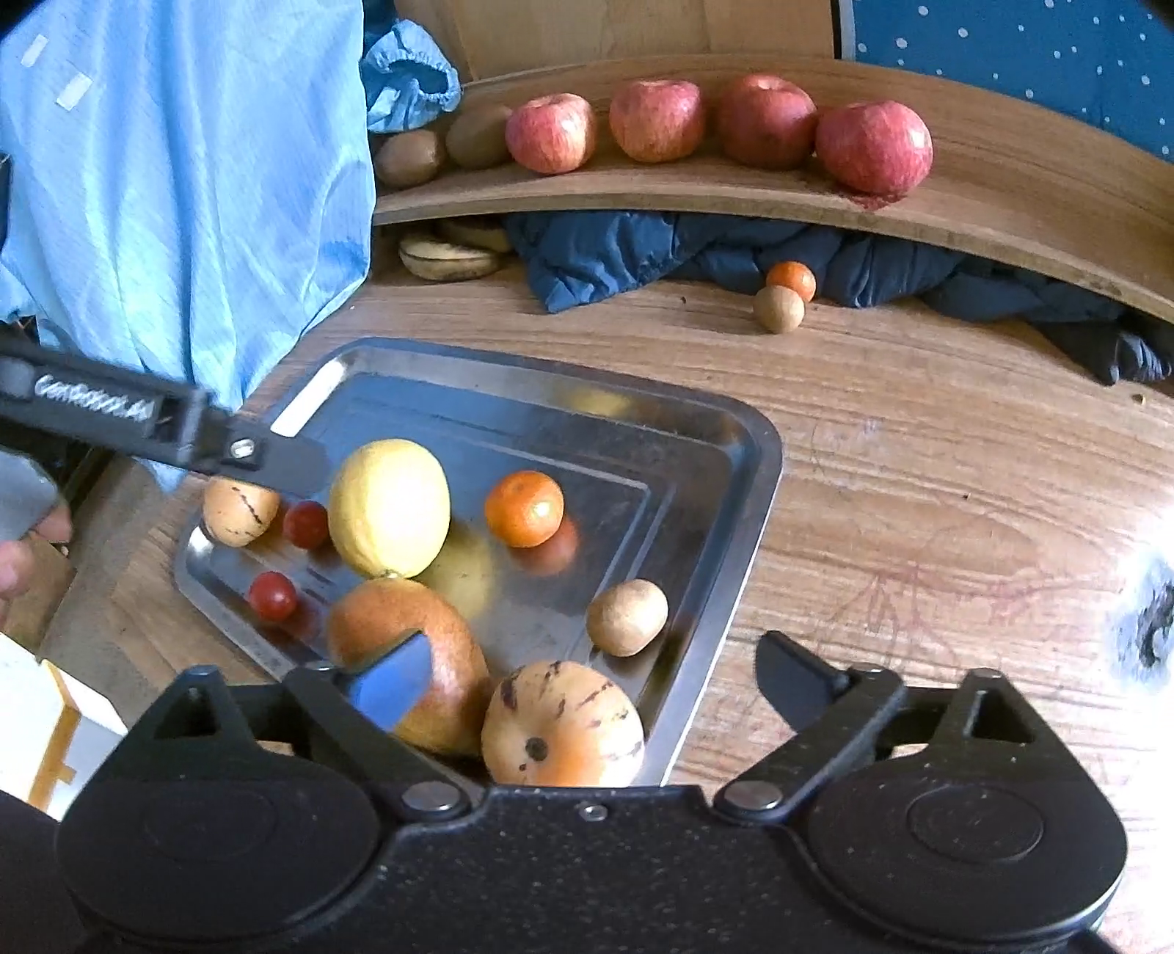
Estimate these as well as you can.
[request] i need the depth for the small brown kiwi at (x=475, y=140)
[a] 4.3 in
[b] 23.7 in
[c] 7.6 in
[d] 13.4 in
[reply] [d] 13.4 in
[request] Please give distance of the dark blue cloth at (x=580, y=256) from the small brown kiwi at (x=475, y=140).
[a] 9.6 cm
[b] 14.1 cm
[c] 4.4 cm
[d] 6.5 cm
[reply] [b] 14.1 cm
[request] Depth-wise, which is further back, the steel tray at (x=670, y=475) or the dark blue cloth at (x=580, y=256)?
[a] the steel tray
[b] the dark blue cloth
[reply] [b] the dark blue cloth
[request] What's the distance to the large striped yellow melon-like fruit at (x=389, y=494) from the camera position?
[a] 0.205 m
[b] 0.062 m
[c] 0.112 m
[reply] [a] 0.205 m
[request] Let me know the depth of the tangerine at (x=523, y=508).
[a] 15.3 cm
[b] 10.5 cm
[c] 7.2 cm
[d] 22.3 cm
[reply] [d] 22.3 cm
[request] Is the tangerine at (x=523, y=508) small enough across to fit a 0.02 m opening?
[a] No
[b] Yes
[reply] [a] No
